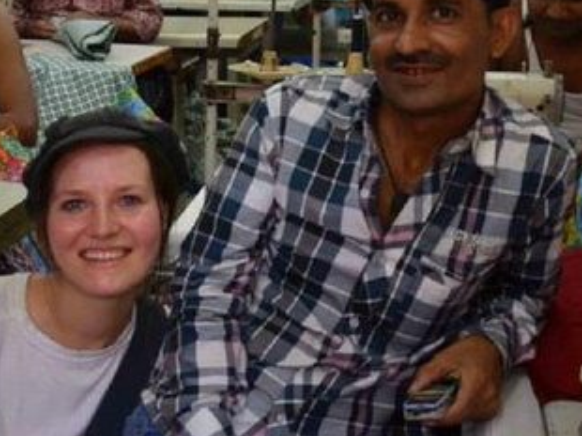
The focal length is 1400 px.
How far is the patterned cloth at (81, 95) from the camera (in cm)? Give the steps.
Edge pixels: (36, 107), (150, 107)
Real size ≈ 33.3 cm
Apparent size = 150 - 36 = 114 px
Depth = focal length * real size / apparent size = 1400 * 33.3 / 114 = 408.9 cm
